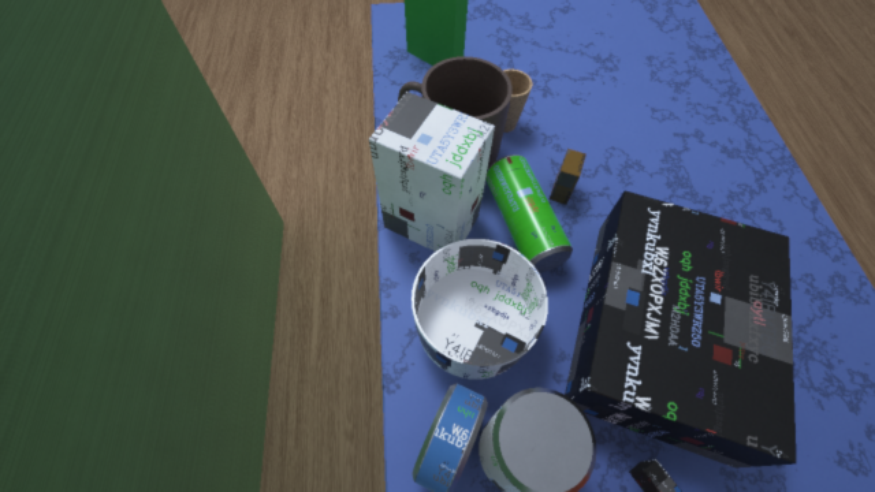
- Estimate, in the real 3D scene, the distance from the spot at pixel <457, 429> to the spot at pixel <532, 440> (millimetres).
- 58 mm.
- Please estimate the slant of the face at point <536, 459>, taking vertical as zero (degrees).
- 90 deg.
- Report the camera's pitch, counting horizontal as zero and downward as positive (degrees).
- 61 deg.
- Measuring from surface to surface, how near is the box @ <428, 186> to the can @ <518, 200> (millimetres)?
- 19 mm.
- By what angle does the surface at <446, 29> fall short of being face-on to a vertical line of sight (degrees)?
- 90 deg.
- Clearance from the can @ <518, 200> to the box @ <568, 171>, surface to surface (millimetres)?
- 18 mm.
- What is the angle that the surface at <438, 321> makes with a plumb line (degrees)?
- 90 deg.
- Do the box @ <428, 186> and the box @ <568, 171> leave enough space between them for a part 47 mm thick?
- Yes.
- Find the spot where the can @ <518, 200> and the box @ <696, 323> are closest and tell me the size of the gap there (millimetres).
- 29 mm.
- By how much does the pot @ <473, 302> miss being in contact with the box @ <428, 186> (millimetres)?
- 13 mm.
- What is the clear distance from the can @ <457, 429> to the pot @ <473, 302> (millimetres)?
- 14 mm.
